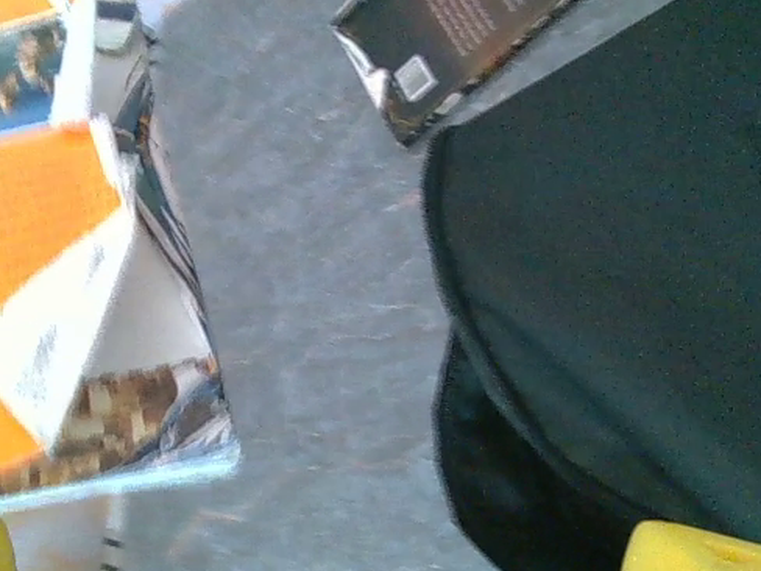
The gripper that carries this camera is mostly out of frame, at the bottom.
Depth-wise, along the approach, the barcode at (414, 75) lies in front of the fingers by 43.2 centimetres.
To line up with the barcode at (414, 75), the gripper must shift right.
